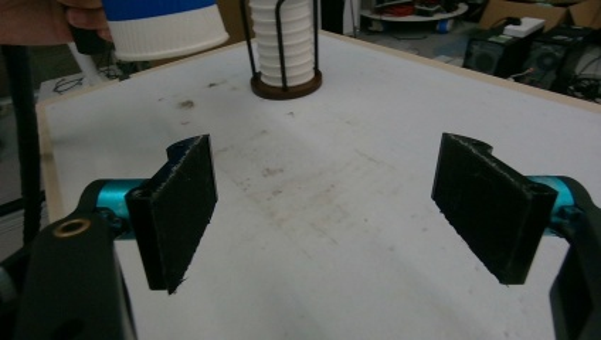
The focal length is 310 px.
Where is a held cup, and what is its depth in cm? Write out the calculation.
Position in the image: (167, 27)
Opposite edges: (111, 31), (226, 31)
Span in the image = 226 - 111 = 115 px
Physical span: about 7.0 cm
Depth = focal length * physical span / span in the image = 310 * 7.0 / 115 = 18.9 cm
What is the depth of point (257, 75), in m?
0.457
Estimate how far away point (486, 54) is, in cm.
137.5
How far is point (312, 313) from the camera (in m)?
0.193
